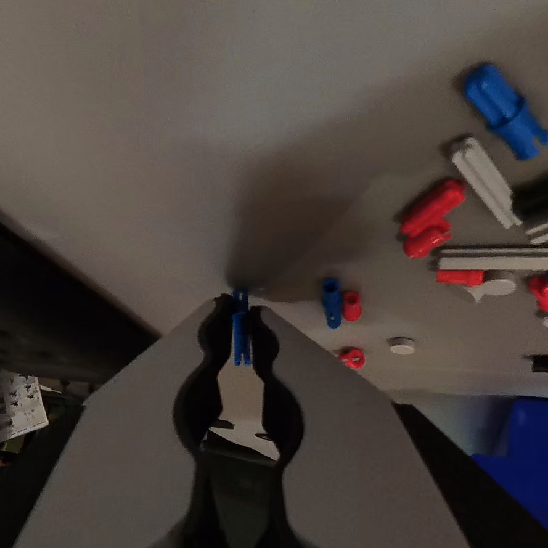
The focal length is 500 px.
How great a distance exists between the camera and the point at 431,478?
77mm

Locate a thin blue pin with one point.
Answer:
[240,326]

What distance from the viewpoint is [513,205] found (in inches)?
3.77

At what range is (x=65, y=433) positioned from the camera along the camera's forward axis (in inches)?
3.27

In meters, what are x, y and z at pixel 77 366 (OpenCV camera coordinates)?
(-0.082, 0.040, 0.196)

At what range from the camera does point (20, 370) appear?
22.2cm

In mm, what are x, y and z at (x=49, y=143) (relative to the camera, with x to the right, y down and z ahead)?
(-48, -25, 108)

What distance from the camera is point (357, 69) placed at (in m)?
0.081

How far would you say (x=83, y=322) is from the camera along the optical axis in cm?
16.9

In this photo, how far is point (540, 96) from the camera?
81 millimetres

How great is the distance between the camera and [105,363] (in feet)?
0.630
